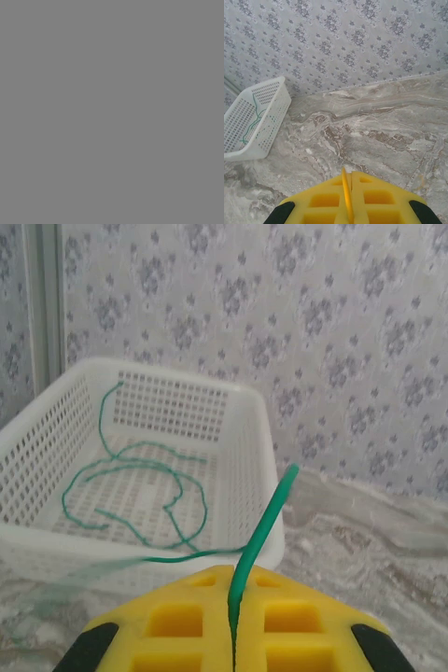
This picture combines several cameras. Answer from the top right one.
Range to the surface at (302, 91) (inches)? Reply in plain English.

The depth of the surface at (302, 91) is 31.4 inches.

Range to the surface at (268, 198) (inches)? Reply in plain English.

The depth of the surface at (268, 198) is 20.5 inches.

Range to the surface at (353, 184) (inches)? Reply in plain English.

The depth of the surface at (353, 184) is 3.0 inches.

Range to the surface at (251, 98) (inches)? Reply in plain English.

The depth of the surface at (251, 98) is 33.6 inches.

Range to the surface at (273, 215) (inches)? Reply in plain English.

The depth of the surface at (273, 215) is 2.3 inches.

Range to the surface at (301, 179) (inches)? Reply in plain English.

The depth of the surface at (301, 179) is 20.0 inches.

